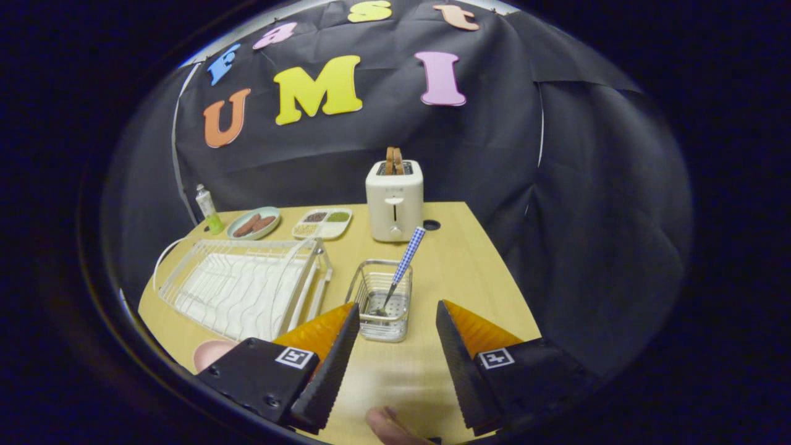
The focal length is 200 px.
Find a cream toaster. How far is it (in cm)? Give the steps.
Position in the image: (393, 190)
Endpoints: (367, 200), (422, 200)
Size in pixels = 422 − 367 = 55 px
True size ≈ 11.3 cm
Depth = focal length × true size / size in pixels = 200 × 11.3 / 55 = 41.1 cm
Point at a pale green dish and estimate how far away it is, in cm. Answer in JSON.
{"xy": [267, 211], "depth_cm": 59.8}
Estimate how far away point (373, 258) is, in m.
0.410
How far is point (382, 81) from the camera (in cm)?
49.2
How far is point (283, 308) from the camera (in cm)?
26.8
